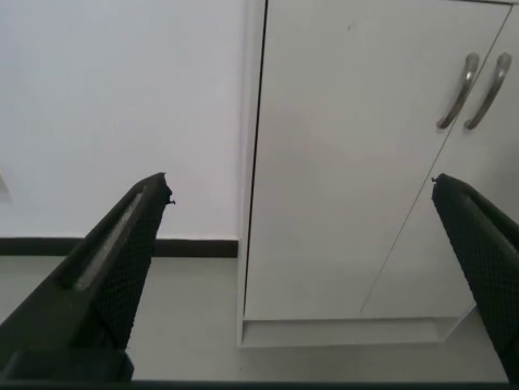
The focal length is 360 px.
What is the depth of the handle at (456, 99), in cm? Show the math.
Real size ≈ 9.2 cm
Opposite edges: (444, 128), (477, 54)
Apparent size = sqrt((477 - 444)^2 + (128 - 54)^2) = 81 px
Distance = focal length * real size / apparent size = 360 * 9.2 / 81 = 40.9 cm
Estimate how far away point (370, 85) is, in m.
0.416
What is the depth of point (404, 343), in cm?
92.3
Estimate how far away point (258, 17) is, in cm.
35.0
